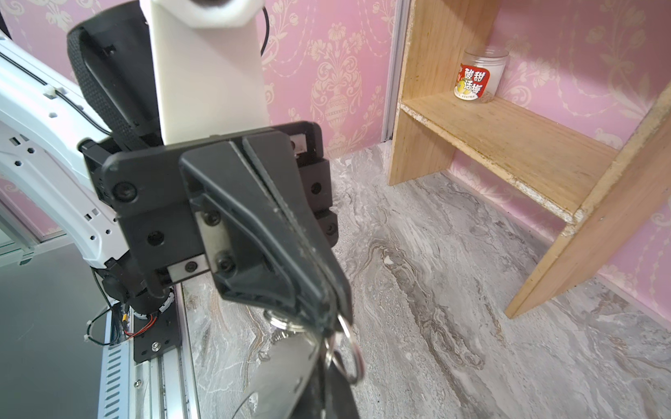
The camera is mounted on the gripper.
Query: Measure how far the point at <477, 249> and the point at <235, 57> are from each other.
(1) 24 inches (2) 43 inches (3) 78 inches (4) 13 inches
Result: (1) 24 inches
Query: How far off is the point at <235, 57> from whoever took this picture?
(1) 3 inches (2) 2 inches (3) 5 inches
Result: (3) 5 inches
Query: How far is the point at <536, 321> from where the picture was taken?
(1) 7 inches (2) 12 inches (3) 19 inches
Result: (3) 19 inches
